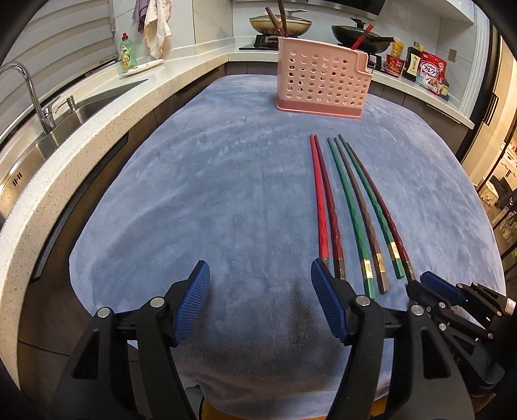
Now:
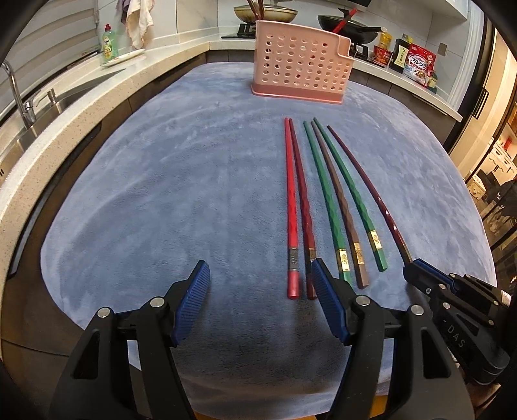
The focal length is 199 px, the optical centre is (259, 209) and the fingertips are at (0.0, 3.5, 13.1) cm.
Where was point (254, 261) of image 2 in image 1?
[290, 270]
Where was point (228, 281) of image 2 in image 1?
[267, 288]
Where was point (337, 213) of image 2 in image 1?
[361, 226]
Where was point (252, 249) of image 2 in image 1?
[288, 259]
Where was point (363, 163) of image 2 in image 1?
[382, 179]
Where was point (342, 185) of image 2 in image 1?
[365, 200]
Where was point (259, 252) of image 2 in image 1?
[295, 262]
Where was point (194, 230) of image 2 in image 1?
[234, 242]
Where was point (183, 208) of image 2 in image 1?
[222, 222]
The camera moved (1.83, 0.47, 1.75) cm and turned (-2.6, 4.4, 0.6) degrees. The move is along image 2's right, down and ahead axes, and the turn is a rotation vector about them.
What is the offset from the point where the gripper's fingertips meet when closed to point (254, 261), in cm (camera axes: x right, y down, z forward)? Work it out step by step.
Same point in image 1: (290, 270)
Lens distortion: too large to triangulate
Depth by eye ≈ 14.7 cm
Right of the camera = (x - centre x) · depth / focal length = (254 - 259) · 14.7 / 199 = -0.4 cm
Down from the camera = (y - centre y) · depth / focal length = (261 - 209) · 14.7 / 199 = 3.8 cm
From the fingertips = (right, down, depth) - fingertips = (-0.4, 3.8, 14.7) - (0.0, 3.5, 13.1) = (-0.4, 0.3, 1.6) cm
Between the fingers? maybe
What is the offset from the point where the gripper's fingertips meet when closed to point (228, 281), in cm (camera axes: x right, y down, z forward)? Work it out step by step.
Same point in image 1: (267, 288)
Lens distortion: too large to triangulate
Depth by eye ≈ 13.6 cm
Right of the camera ≈ -2.2 cm
Down from the camera ≈ 5.2 cm
From the fingertips = (right, down, depth) - fingertips = (-2.2, 5.2, 13.6) - (0.0, 3.5, 13.1) = (-2.2, 1.7, 0.5) cm
Between the fingers? maybe
